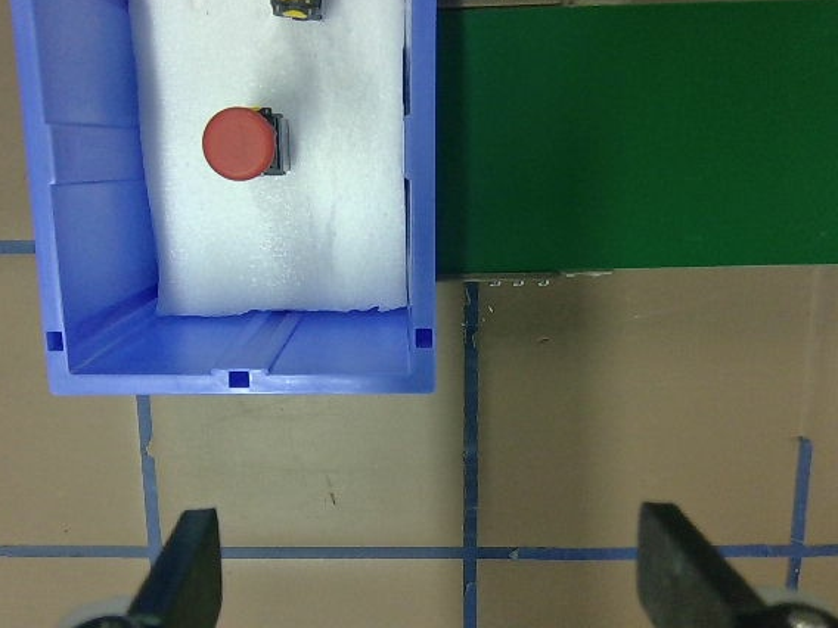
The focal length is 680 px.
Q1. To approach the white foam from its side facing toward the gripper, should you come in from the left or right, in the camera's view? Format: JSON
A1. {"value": "right"}

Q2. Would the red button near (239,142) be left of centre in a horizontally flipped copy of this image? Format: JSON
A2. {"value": "no"}

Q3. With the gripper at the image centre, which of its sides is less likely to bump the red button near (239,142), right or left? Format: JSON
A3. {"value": "right"}

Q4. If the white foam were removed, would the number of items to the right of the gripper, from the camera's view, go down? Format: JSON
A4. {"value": "no"}

